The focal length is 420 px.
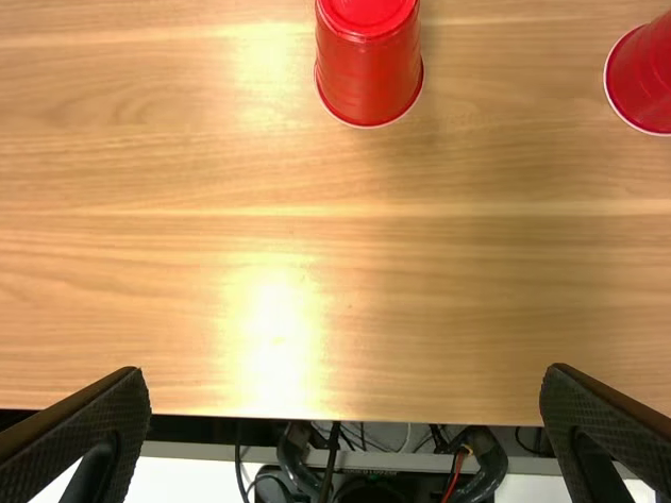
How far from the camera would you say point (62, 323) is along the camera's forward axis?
14.79 inches

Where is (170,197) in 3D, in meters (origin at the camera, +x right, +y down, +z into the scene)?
(-0.146, -0.048, 0.370)

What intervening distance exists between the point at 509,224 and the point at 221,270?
249 millimetres

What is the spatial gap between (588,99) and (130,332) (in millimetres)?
443

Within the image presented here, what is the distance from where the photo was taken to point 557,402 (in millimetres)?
76

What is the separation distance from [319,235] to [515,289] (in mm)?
170

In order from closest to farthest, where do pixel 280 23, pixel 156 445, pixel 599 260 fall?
pixel 599 260 → pixel 280 23 → pixel 156 445

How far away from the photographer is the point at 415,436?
367 millimetres

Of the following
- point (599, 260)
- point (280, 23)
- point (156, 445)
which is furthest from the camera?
point (156, 445)

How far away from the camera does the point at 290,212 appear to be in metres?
0.361

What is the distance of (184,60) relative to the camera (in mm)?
372

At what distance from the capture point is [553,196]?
342mm

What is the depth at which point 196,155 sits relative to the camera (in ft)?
1.211

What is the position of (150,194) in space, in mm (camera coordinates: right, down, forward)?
(-165, -51, 372)

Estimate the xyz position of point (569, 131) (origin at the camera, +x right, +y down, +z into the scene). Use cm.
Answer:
(19.6, -10.1, 34.3)

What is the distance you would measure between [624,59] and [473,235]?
0.181 metres

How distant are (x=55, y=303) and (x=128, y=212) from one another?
107mm

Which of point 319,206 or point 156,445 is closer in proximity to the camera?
point 319,206

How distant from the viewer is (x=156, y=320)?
368 millimetres

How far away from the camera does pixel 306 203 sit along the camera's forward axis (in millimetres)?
360

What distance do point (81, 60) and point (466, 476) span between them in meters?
0.501
